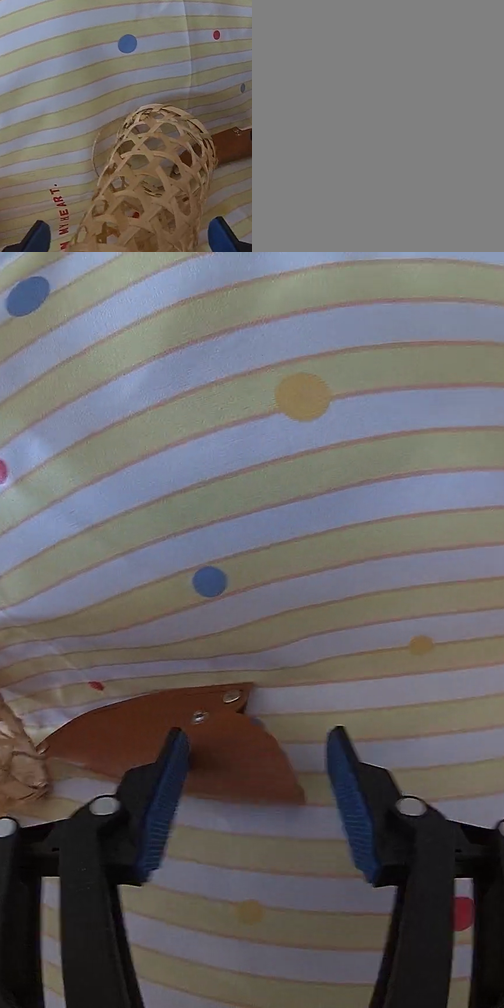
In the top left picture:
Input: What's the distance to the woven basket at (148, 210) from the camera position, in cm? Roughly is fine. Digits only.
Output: 10
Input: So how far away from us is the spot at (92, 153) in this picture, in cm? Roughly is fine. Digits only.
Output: 20
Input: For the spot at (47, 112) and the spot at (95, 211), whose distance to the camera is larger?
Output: spot at (47, 112)
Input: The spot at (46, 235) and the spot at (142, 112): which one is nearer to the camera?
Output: spot at (46, 235)
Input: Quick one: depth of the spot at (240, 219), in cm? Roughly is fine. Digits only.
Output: 16
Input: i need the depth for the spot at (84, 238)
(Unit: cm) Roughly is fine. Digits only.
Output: 9
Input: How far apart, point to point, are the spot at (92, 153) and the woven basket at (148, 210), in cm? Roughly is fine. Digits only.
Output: 11
